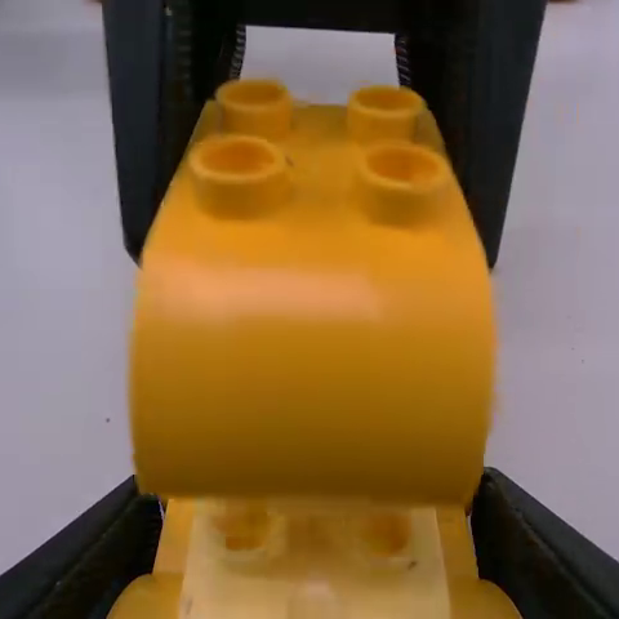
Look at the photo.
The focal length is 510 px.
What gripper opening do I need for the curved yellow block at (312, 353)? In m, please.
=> 0.034
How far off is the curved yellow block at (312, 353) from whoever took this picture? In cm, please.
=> 4.7
